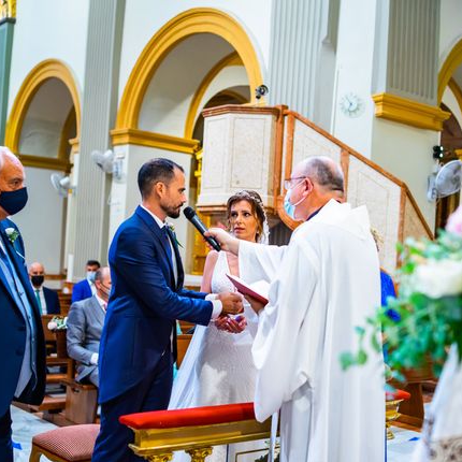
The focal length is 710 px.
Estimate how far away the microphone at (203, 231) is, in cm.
321.9
